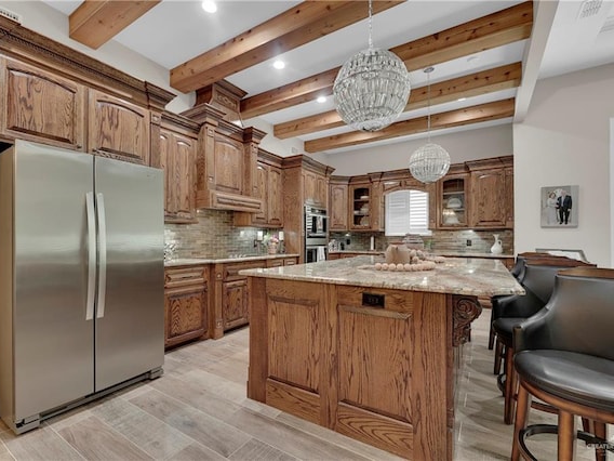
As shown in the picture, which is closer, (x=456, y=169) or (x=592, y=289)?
(x=592, y=289)

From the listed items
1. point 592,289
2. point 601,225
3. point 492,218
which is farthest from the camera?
point 492,218

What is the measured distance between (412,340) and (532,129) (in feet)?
14.5

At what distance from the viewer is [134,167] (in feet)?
8.21

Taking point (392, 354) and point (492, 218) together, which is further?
point (492, 218)

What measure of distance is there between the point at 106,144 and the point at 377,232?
18.2 feet

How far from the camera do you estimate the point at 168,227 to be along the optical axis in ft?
12.7

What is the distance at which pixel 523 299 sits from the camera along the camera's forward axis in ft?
7.78

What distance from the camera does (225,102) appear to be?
4.29m

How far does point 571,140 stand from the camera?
4269 millimetres

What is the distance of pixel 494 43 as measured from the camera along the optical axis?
3.08 m

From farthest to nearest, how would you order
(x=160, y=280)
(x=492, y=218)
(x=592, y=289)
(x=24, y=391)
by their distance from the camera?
(x=492, y=218) → (x=160, y=280) → (x=24, y=391) → (x=592, y=289)

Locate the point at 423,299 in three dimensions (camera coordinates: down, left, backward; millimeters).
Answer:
(367, -619, -1657)

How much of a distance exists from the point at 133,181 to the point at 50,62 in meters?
1.04

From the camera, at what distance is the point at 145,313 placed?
8.36 ft

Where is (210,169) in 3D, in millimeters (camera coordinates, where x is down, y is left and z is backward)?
(-797, 1266, -4013)

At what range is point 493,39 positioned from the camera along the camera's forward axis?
303 centimetres

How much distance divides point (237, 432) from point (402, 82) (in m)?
2.54

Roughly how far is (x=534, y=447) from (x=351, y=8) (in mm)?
3273

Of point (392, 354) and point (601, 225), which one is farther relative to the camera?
point (601, 225)

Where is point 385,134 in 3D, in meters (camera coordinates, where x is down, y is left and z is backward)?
(-1.77, -1.44, -5.73)

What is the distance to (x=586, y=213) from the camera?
13.7 ft

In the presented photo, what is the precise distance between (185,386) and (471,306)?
2.23m
